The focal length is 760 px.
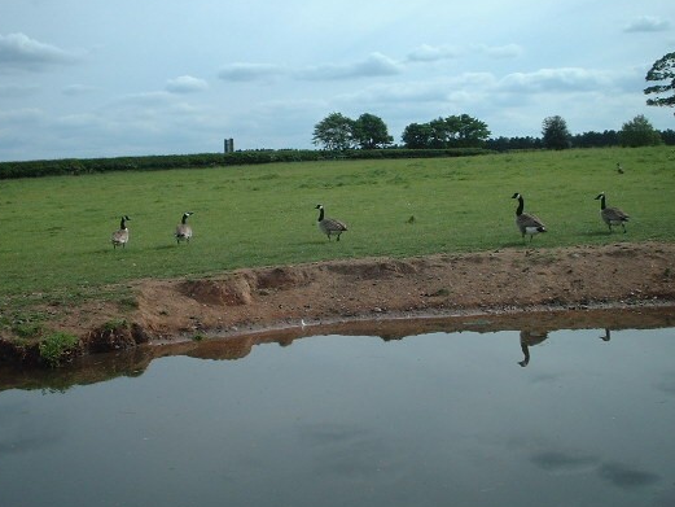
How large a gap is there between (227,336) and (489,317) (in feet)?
22.2

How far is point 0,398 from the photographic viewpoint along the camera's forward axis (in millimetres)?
15851

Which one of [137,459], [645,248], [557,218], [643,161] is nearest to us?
[137,459]

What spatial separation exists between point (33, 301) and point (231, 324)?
5129 millimetres

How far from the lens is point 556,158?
52150 mm

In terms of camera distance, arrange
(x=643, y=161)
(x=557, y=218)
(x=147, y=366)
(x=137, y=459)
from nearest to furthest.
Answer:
1. (x=137, y=459)
2. (x=147, y=366)
3. (x=557, y=218)
4. (x=643, y=161)

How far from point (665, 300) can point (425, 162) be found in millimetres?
41312

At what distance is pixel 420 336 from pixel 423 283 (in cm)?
294

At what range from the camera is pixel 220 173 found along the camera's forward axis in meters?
64.1

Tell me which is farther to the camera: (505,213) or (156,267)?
(505,213)

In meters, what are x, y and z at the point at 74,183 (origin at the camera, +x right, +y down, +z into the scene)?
(-20.88, -5.57, 60.83)

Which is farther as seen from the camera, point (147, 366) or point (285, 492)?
point (147, 366)

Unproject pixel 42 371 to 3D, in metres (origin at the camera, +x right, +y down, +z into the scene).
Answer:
(-6.63, 2.64, 17.32)

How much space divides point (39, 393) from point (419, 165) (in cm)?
4422

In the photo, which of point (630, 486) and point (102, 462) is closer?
point (630, 486)

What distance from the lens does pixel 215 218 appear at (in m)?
36.2

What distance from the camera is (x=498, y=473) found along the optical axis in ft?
35.3

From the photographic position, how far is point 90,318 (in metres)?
18.8

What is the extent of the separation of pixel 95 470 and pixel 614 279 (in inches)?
576

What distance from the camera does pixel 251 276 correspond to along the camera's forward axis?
853 inches

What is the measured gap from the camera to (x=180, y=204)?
42.5 m

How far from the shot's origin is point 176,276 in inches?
865

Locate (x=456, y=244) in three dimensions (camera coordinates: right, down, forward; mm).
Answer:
(3850, -295, 24503)
